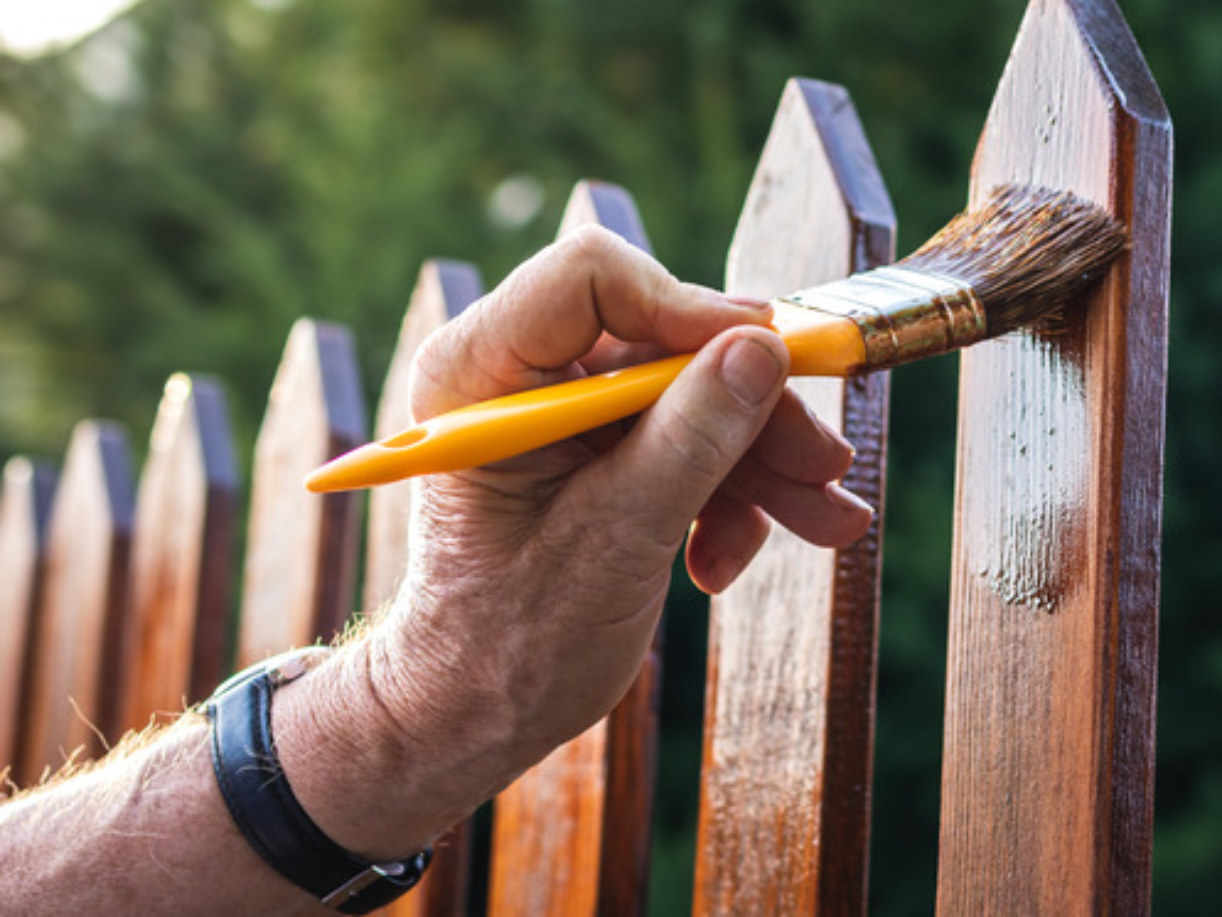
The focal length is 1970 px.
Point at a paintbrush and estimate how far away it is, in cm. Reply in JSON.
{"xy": [817, 333], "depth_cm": 47.0}
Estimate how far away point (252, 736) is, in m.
0.545
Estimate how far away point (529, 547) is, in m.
0.501
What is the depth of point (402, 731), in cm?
52.5
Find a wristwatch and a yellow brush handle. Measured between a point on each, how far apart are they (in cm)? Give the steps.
Wristwatch: pixel (279, 800), depth: about 53.5 cm
Yellow brush handle: pixel (564, 409), depth: about 45.9 cm
Difference across the image: about 13.9 cm
Depth difference = 53.5 - 45.9 = 7.6 cm
Total distance = sqrt(difference across the image^2 + depth difference^2) = sqrt(13.9^2 + 7.6^2) = 15.8 cm
